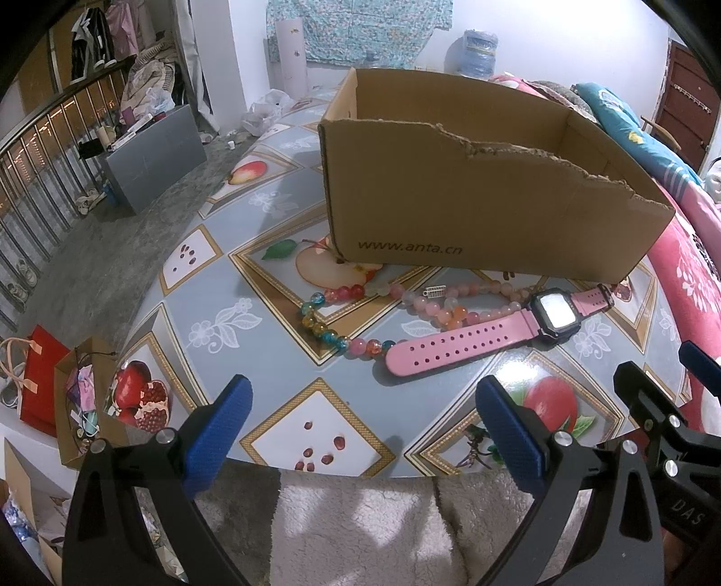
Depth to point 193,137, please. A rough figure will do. 115 centimetres.
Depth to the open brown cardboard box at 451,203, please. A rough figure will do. 16 centimetres.
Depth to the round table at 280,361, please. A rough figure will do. 17 centimetres.
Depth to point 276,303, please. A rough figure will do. 20 centimetres.
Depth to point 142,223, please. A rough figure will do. 103 centimetres.
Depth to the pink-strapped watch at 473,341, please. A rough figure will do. 17 centimetres.
